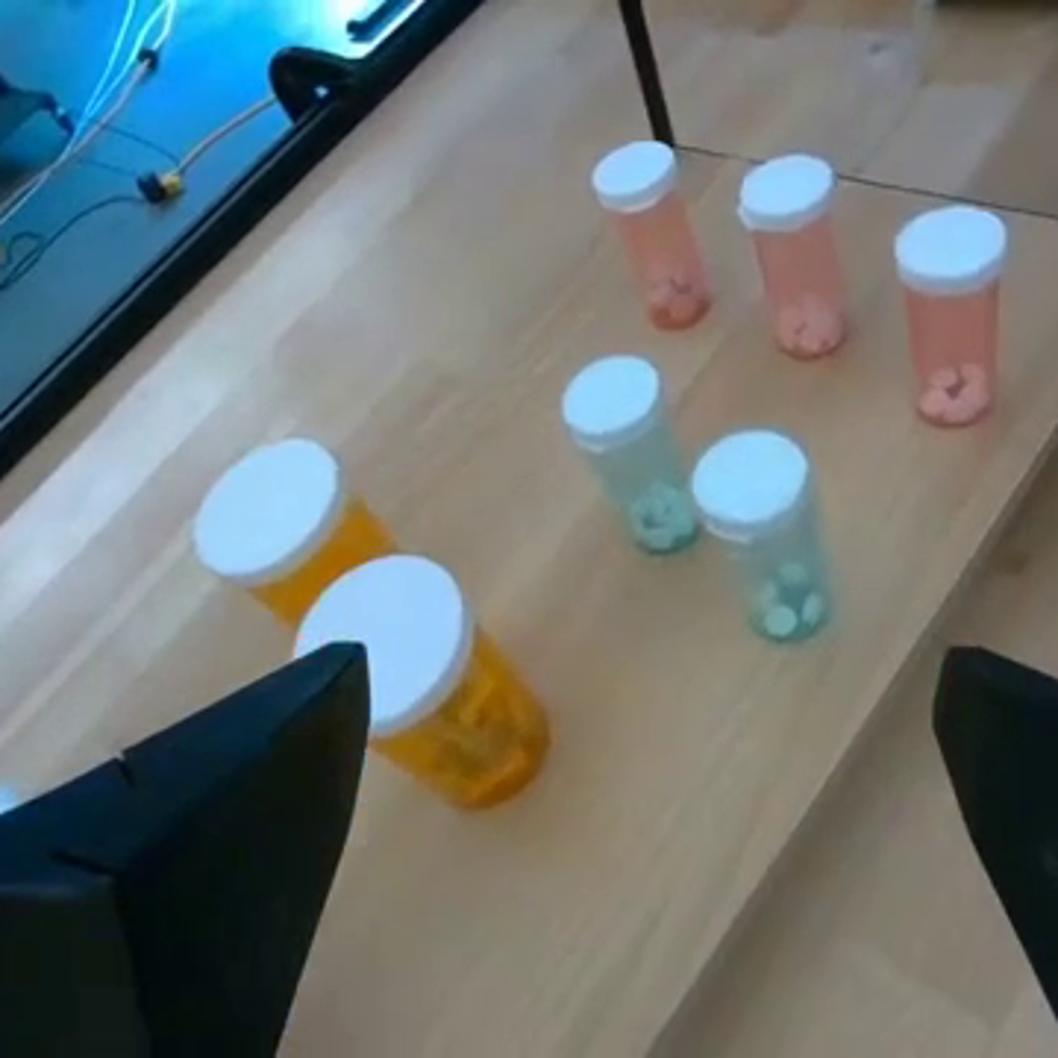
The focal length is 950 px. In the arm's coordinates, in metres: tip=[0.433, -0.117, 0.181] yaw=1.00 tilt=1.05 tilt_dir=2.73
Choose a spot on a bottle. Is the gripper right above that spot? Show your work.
Bottle: at (618, 427)
Where the gripper would land: (790, 1035)
Offset right in the image ~ -0.016 m
Offset up in the image ~ 0.119 m
Image right, in the arm's axes = (cos(yaw), sin(yaw)) = (cos(1.00), sin(1.00)) = (0.540, 0.841)
Image up, in the arm's axes = (-sin(yaw), cos(yaw)) = (-0.841, 0.540)
Move = offset right * image right + offset up * image up = -0.016 * (0.540, 0.841) + 0.119 * (-0.841, 0.540) = (-0.109, 0.051) m
Target = tip + move = (0.433, -0.117) + (-0.109, 0.051) = (0.324, -0.066) m
Length of the move = sqrt((-0.109)**2 + 0.051**2) = 0.120 m
Lined up (within 0.02 m)? 0.120 >= 0.02, so no
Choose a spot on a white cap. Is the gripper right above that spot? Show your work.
White cap: at (389, 606)
Where the gripper would land: (790, 1035)
Offset right in the image ~ -0.073 m
Offset up in the image ~ 0.074 m
Image right, in the arm's axes = (cos(yaw), sin(yaw)) = (cos(1.00), sin(1.00)) = (0.540, 0.841)
Image up, in the arm's axes = (-sin(yaw), cos(yaw)) = (-0.841, 0.540)
Move = offset right * image right + offset up * image up = -0.073 * (0.540, 0.841) + 0.074 * (-0.841, 0.540) = (-0.102, -0.021) m
Target = tip + move = (0.433, -0.117) + (-0.102, -0.021) = (0.331, -0.138) m
Length of the move = sqrt((-0.102)**2 + (-0.021)**2) = 0.104 m
Lined up (within 0.02 m)? 0.104 >= 0.02, so no
